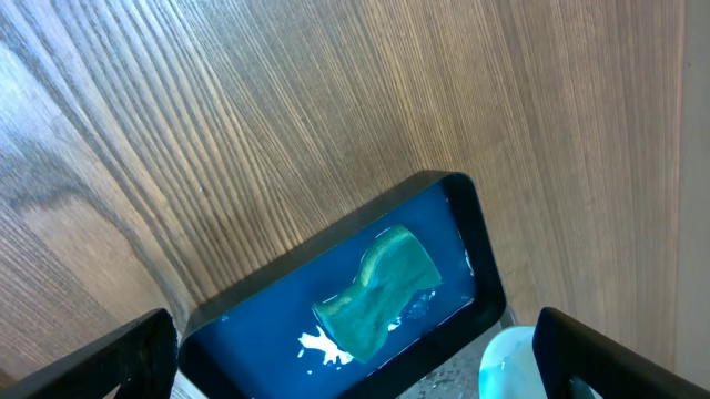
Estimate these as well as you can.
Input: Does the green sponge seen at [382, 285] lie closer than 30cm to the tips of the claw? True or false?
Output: true
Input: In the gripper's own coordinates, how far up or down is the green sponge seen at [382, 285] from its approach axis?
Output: down 13.3cm
